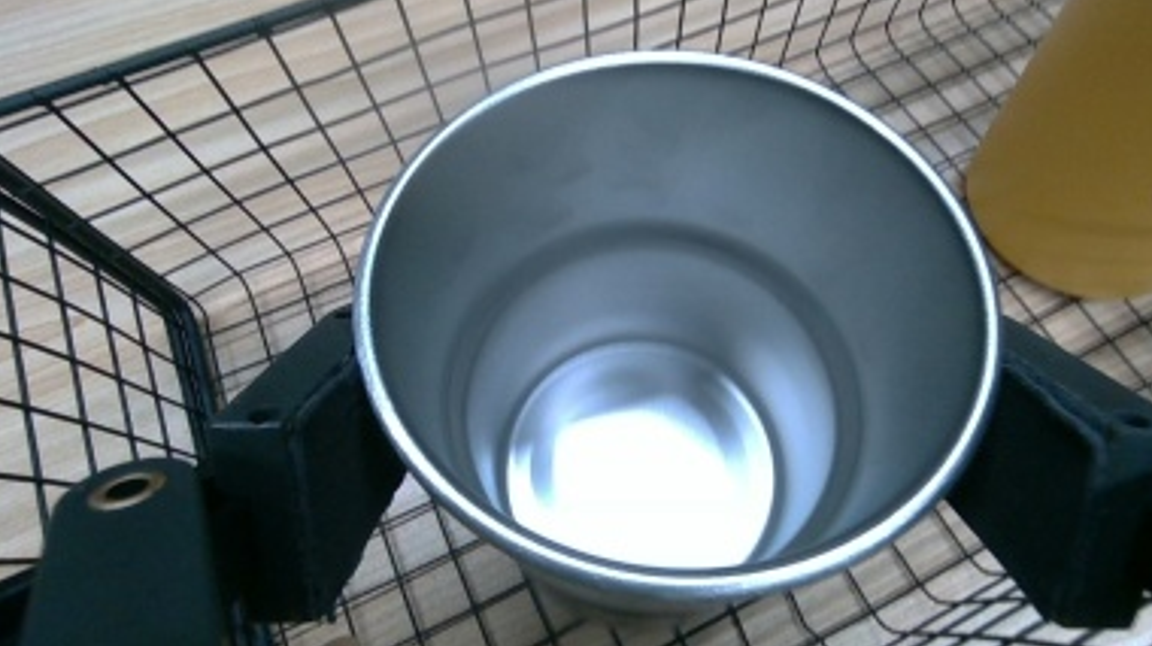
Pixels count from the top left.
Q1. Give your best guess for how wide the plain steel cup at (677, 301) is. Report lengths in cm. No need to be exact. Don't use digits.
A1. Seven centimetres

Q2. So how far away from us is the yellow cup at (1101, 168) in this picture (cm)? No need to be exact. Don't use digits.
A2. Fourteen centimetres

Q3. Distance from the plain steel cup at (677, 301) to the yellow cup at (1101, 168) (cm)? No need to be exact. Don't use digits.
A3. Nine centimetres

